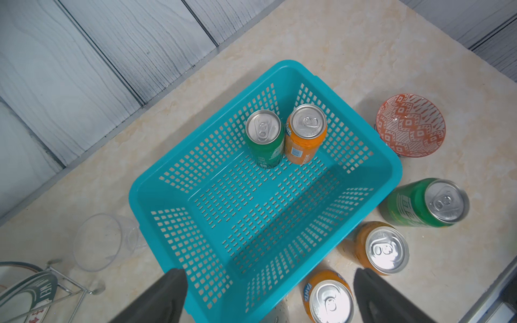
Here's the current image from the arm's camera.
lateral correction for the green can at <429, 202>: right
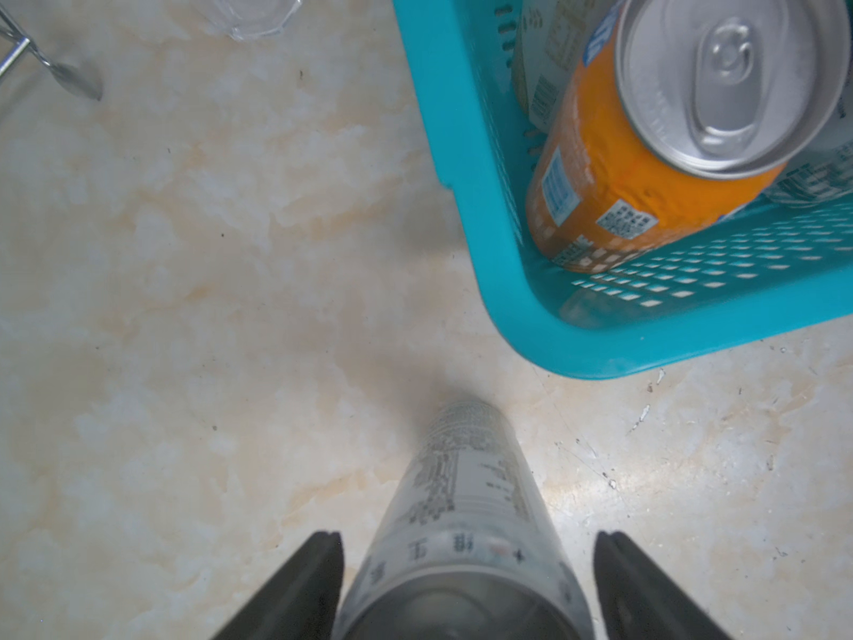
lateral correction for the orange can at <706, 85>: right
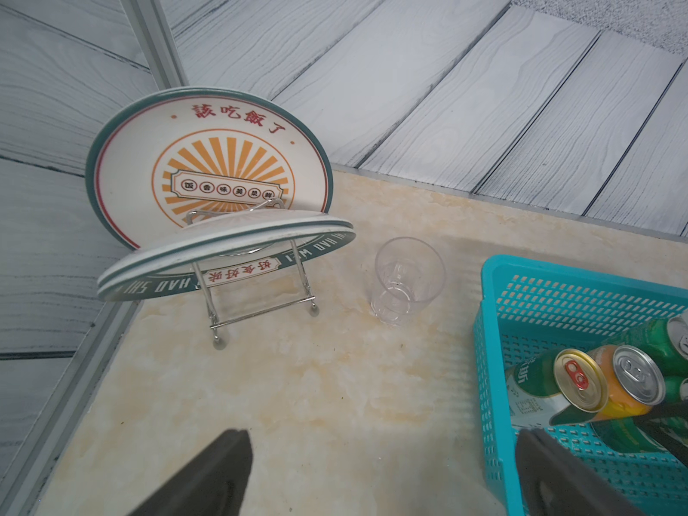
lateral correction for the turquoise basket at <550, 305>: right
